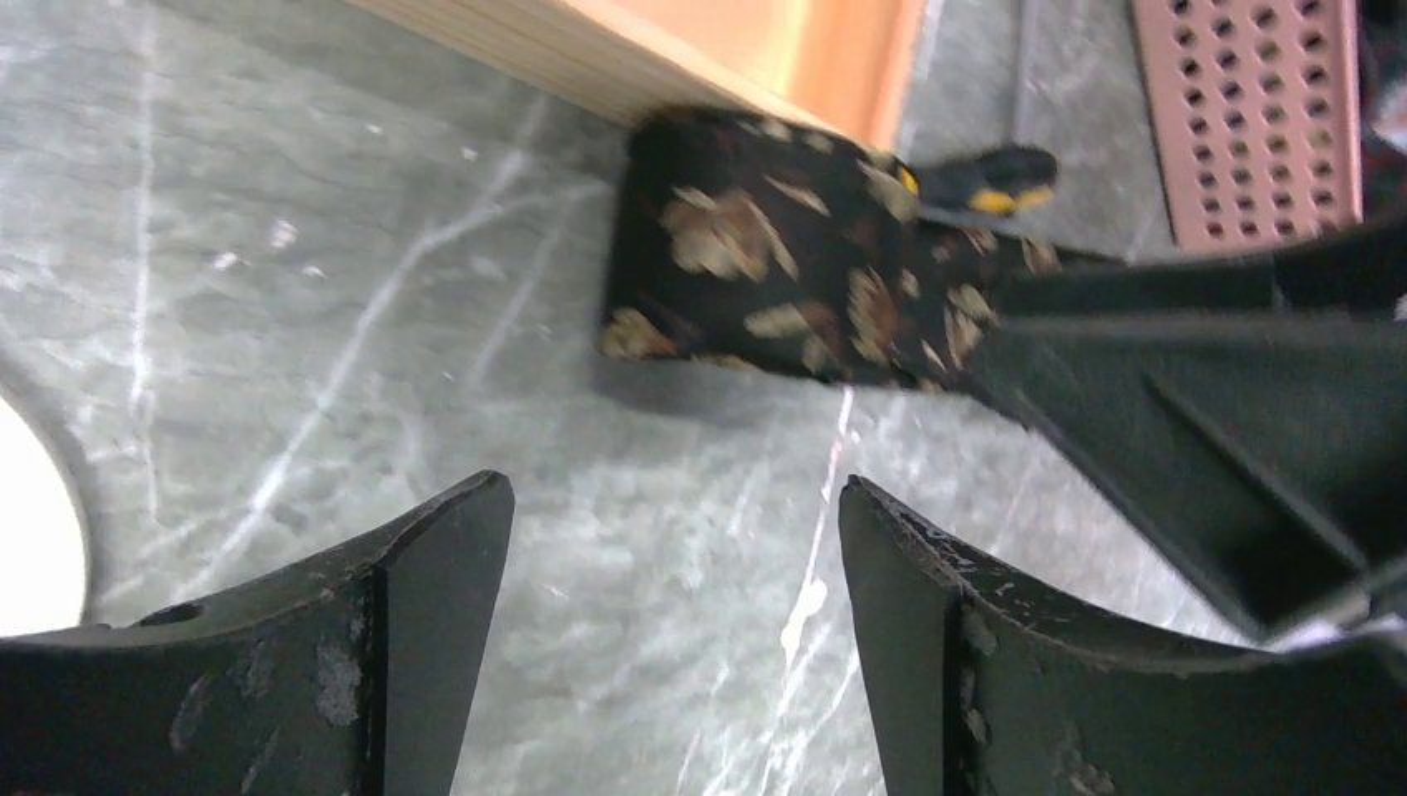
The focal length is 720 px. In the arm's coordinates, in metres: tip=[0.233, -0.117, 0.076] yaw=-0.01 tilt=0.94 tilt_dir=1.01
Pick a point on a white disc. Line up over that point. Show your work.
White disc: at (42, 514)
Where the gripper would land: (538, 437)
Error right in the picture ~ -0.107 m
Error up in the picture ~ -0.005 m
Picture right, in the arm's axes = (cos(yaw), sin(yaw)) = (cos(-0.01), sin(-0.01)) = (1.000, -0.010)
Picture up, in the arm's axes = (-sin(yaw), cos(yaw)) = (0.010, 1.000)
Move = error right * picture right + error up * picture up = -0.107 * (1.000, -0.010) + (-0.005) * (0.010, 1.000) = (-0.107, -0.004) m
Target = tip + move = (0.233, -0.117) + (-0.107, -0.004) = (0.126, -0.121) m
Length of the move = sqrt((-0.107)**2 + (-0.004)**2) = 0.107 m
Already lined up (within 0.02 m)? 0.107 >= 0.02, so no
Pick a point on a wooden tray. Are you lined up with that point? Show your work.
Wooden tray: at (798, 58)
Where the gripper would land: (538, 437)
Error right in the picture ~ 0.086 m
Error up in the picture ~ 0.118 m
Picture right, in the arm's axes = (cos(yaw), sin(yaw)) = (cos(-0.01), sin(-0.01)) = (1.000, -0.010)
Picture up, in the arm's axes = (-sin(yaw), cos(yaw)) = (0.010, 1.000)
Move = error right * picture right + error up * picture up = 0.086 * (1.000, -0.010) + 0.118 * (0.010, 1.000) = (0.087, 0.117) m
Target = tip + move = (0.233, -0.117) + (0.087, 0.117) = (0.320, 0.000) m
Length of the move = sqrt(0.087**2 + 0.117**2) = 0.146 m
Lined up (within 0.02 m)? 0.146 >= 0.02, so no
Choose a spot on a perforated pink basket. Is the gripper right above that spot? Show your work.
Perforated pink basket: at (1248, 58)
Where the gripper would land: (538, 437)
Error right in the picture ~ 0.317 m
Error up in the picture ~ 0.153 m
Picture right, in the arm's axes = (cos(yaw), sin(yaw)) = (cos(-0.01), sin(-0.01)) = (1.000, -0.010)
Picture up, in the arm's axes = (-sin(yaw), cos(yaw)) = (0.010, 1.000)
Move = error right * picture right + error up * picture up = 0.317 * (1.000, -0.010) + 0.153 * (0.010, 1.000) = (0.319, 0.150) m
Target = tip + move = (0.233, -0.117) + (0.319, 0.150) = (0.552, 0.033) m
Length of the move = sqrt(0.319**2 + 0.150**2) = 0.353 m
Lined up (within 0.02 m)? 0.353 >= 0.02, so no
